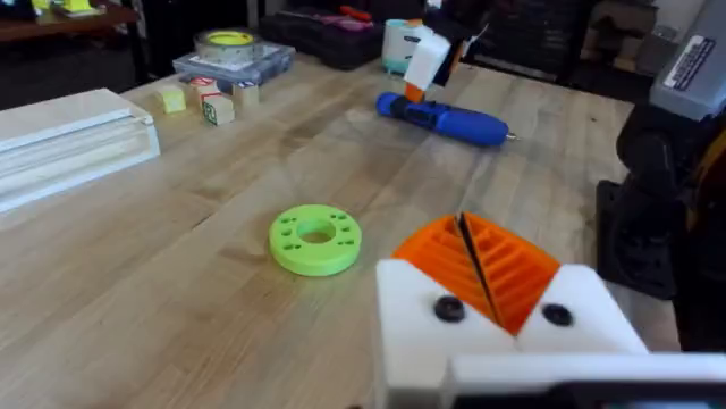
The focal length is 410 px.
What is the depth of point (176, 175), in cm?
48.2
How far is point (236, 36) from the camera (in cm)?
73.5
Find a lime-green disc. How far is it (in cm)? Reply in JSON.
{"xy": [315, 236], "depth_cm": 41.3}
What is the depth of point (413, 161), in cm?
56.0
